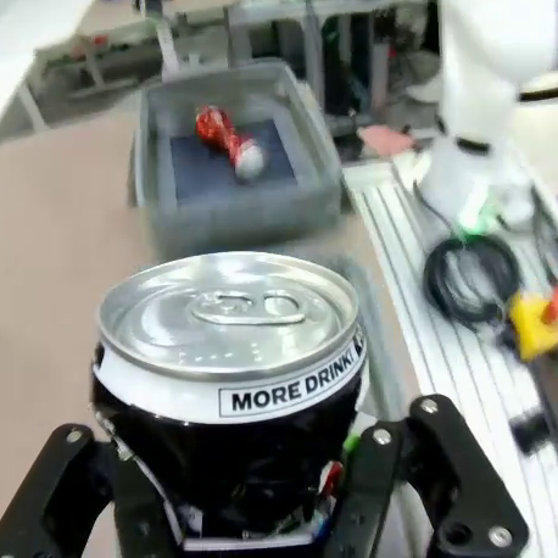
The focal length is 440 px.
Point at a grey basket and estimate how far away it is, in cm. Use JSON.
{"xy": [258, 91], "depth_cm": 65.0}
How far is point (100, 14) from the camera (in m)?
1.434
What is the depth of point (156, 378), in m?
0.092
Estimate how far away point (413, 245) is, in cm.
66.3
